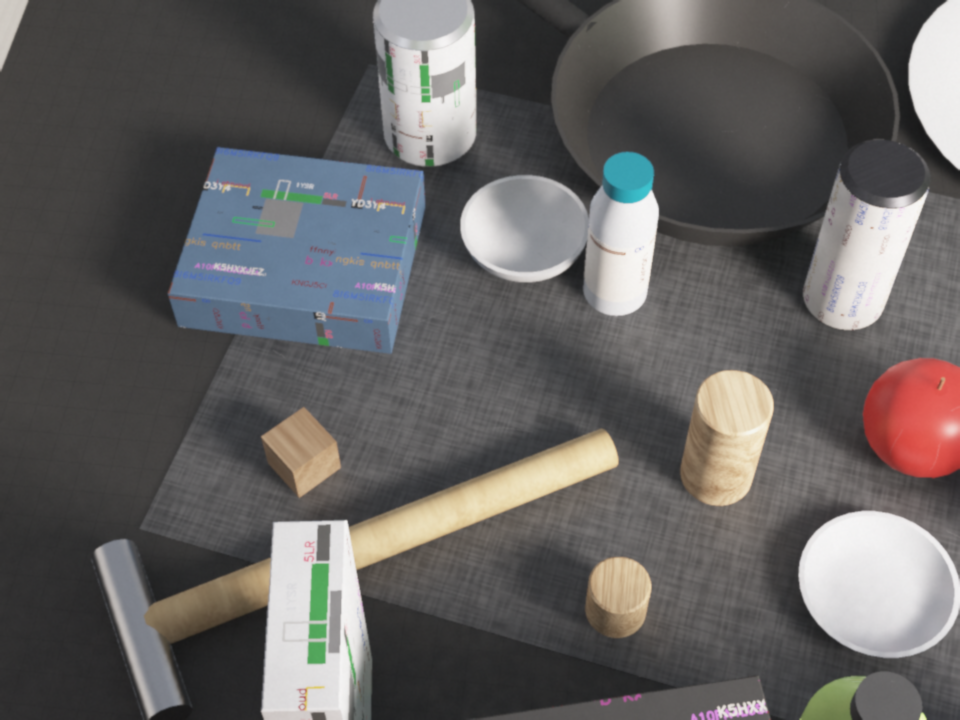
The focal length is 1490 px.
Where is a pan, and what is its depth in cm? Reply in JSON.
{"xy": [720, 106], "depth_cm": 108.0}
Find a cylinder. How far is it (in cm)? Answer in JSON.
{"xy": [725, 436], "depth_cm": 83.7}
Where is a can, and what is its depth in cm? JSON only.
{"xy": [865, 233], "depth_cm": 88.8}
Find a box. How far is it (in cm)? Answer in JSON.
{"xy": [315, 627], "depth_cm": 67.7}
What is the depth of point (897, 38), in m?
1.12
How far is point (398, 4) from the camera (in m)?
0.97
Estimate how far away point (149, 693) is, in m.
0.82
